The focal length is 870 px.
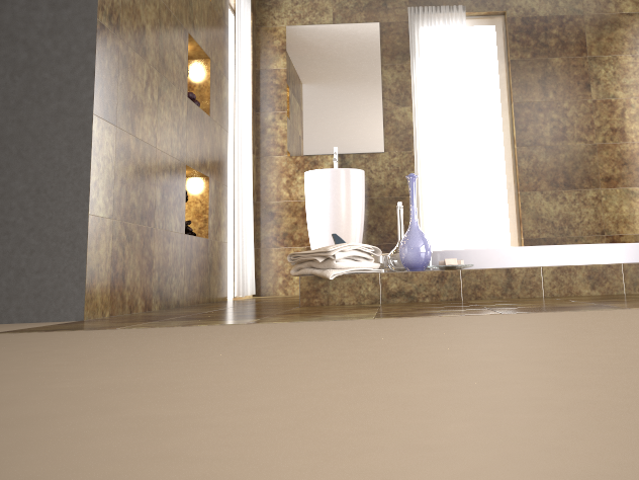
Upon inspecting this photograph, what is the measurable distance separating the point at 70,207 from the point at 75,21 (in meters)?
0.68

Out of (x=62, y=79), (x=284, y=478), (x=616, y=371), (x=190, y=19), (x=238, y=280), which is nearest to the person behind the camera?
(x=284, y=478)

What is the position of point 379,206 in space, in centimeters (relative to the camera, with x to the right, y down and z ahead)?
(47, -27, 692)

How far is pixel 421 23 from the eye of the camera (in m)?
6.91

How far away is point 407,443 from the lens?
0.60 meters

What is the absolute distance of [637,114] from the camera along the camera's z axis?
22.2 feet

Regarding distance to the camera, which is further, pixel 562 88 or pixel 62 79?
pixel 562 88

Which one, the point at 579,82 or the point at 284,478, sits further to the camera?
the point at 579,82

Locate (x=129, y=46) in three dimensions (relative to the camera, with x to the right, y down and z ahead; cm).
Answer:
(-79, -80, 361)

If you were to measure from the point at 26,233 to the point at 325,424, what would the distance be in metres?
2.71

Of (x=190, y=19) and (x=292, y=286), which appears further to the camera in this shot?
(x=292, y=286)

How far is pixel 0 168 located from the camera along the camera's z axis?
321 cm

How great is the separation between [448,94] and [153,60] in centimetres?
342

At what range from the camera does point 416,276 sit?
3.69 m

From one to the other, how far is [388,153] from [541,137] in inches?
48.2

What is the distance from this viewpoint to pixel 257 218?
6.99 m

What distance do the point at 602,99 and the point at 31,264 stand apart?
500 centimetres

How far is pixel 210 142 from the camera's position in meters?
5.25

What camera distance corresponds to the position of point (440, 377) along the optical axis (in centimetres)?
96

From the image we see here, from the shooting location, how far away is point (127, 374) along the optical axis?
116 cm

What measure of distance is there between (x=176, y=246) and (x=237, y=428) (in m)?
3.80

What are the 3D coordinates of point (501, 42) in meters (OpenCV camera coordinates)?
(1.50, -1.61, 6.99)

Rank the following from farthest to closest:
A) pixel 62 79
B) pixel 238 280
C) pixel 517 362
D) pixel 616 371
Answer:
pixel 238 280 > pixel 62 79 > pixel 517 362 > pixel 616 371
